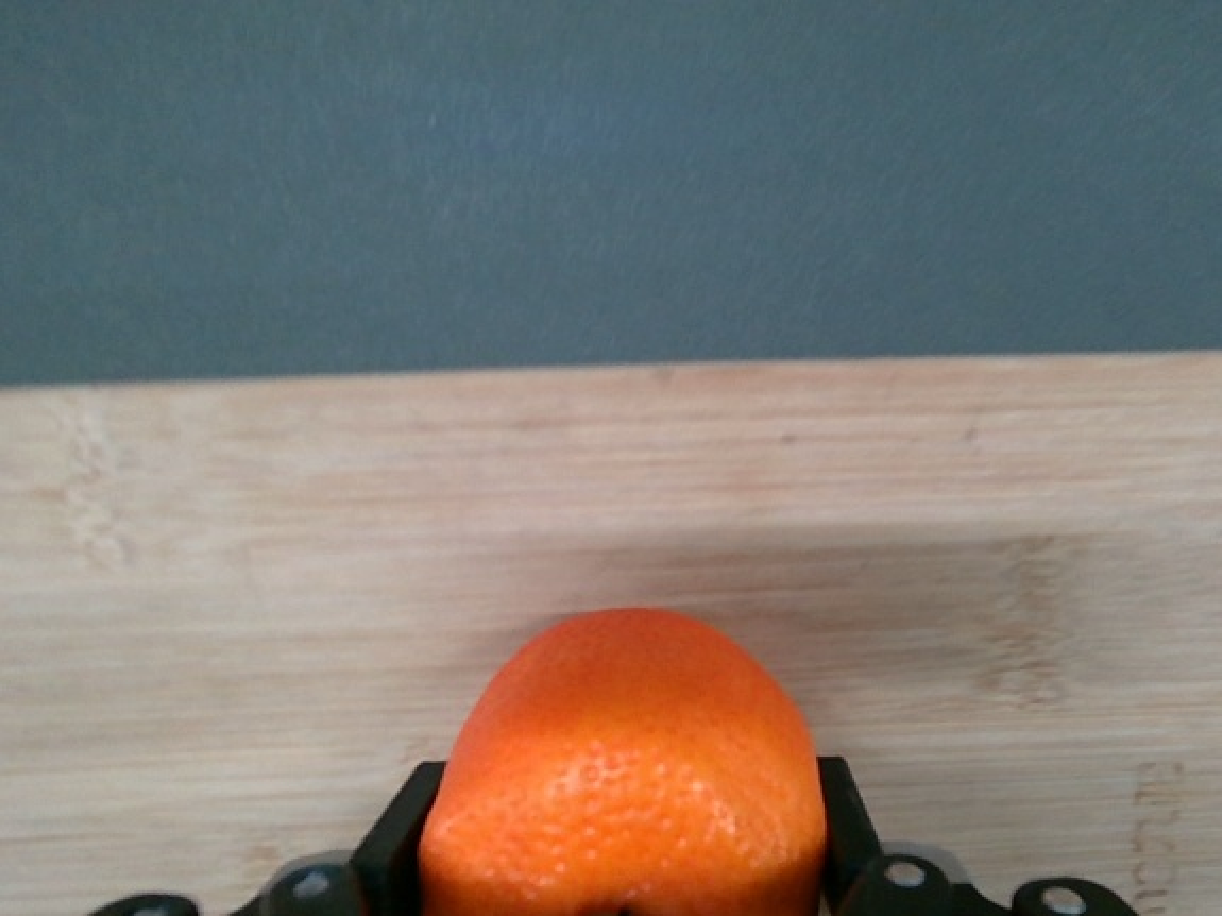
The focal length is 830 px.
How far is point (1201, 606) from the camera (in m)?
0.166
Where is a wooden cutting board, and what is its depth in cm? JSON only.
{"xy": [1008, 572], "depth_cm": 16.3}
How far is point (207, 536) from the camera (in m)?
0.160
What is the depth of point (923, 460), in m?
0.159
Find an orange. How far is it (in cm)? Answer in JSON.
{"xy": [625, 834], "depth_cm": 11.2}
